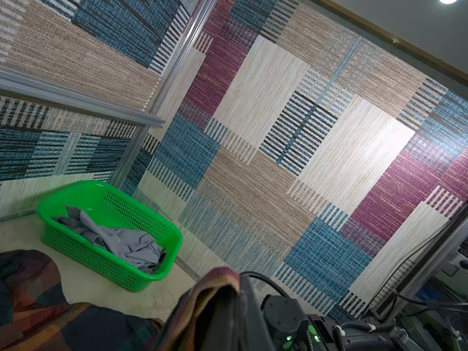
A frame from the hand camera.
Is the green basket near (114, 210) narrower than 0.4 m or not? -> yes
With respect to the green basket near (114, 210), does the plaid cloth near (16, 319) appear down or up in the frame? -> down
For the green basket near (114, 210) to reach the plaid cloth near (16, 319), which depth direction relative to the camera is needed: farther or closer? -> closer
